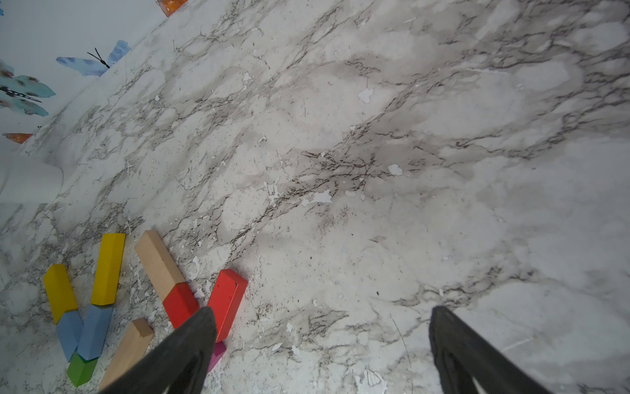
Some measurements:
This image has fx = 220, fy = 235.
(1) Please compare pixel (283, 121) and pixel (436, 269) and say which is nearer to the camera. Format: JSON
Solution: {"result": "pixel (436, 269)"}
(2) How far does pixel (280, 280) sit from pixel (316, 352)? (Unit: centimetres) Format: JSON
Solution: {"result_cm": 6.8}
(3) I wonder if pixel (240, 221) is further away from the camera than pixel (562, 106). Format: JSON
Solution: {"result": true}
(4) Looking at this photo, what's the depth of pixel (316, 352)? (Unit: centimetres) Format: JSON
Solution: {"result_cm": 20.0}
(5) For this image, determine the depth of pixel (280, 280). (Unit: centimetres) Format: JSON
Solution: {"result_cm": 22.4}
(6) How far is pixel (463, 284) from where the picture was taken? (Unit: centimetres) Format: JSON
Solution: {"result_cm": 16.9}
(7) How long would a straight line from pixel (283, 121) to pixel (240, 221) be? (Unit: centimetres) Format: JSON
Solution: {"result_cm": 11.9}
